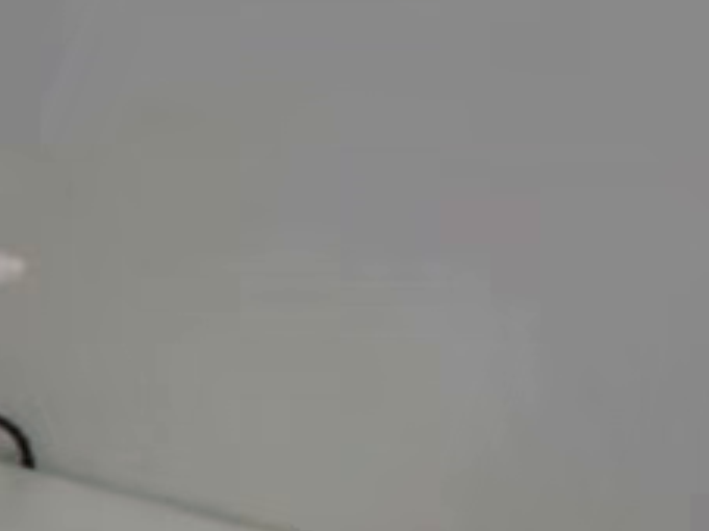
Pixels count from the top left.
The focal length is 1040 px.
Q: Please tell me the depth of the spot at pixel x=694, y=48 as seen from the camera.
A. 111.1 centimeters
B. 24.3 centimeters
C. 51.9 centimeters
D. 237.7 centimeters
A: C
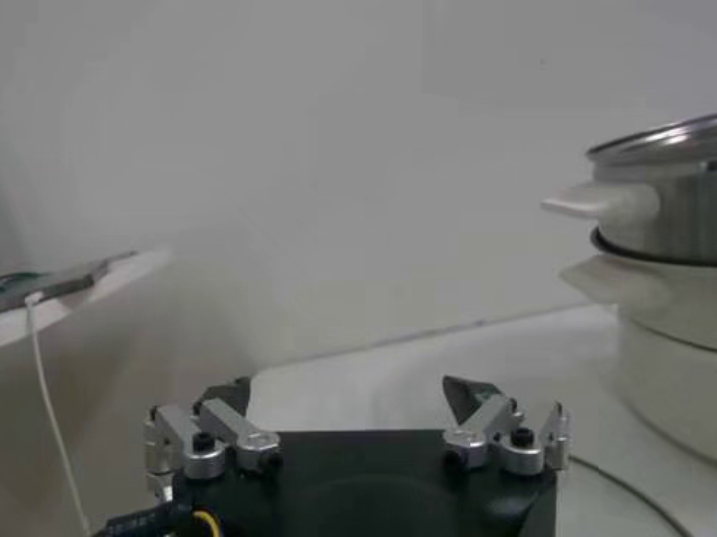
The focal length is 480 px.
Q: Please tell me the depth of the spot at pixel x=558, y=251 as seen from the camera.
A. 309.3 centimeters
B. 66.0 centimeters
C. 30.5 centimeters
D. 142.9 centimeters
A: B
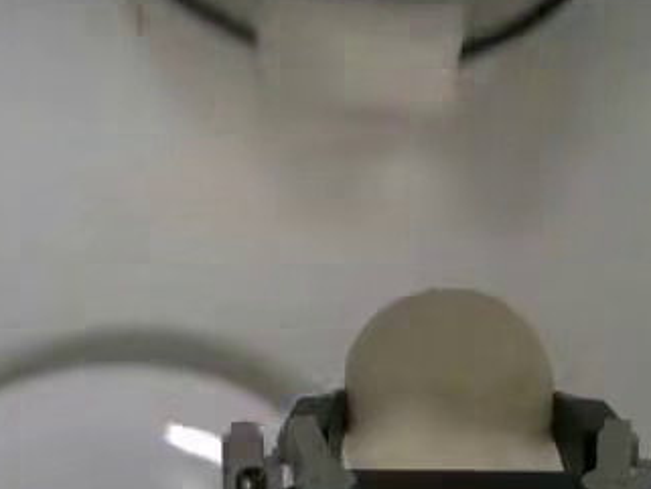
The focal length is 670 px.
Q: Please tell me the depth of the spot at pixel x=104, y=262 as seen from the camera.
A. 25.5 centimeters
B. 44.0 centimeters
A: B
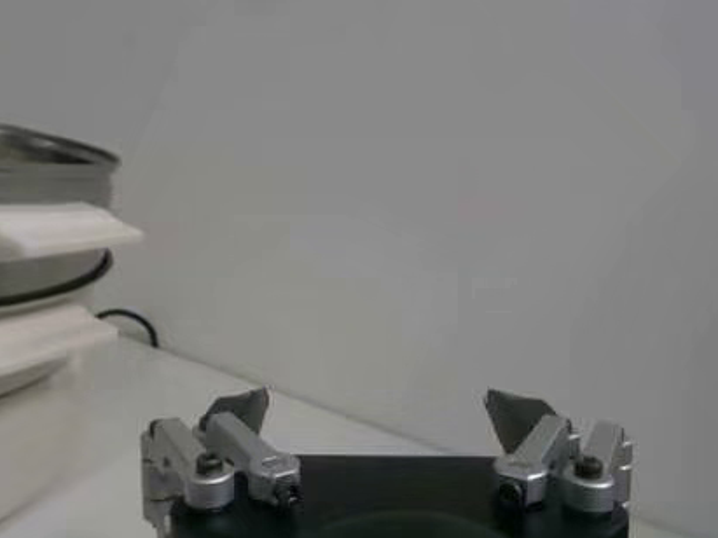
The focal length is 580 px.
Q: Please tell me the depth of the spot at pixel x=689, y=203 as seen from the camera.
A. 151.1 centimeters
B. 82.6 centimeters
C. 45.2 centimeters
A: C
